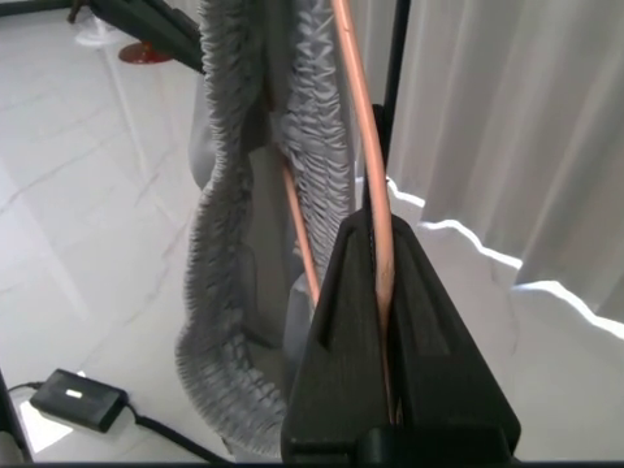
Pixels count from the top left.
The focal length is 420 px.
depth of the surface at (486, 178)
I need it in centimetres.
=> 139.1 cm, roughly.
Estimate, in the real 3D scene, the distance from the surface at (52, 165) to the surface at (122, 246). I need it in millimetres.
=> It's about 655 mm.
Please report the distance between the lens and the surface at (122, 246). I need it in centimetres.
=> Roughly 150.7 cm.
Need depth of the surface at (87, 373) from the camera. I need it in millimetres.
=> Maybe 1140 mm.
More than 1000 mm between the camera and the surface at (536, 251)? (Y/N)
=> Y
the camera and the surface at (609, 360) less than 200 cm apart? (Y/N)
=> Y
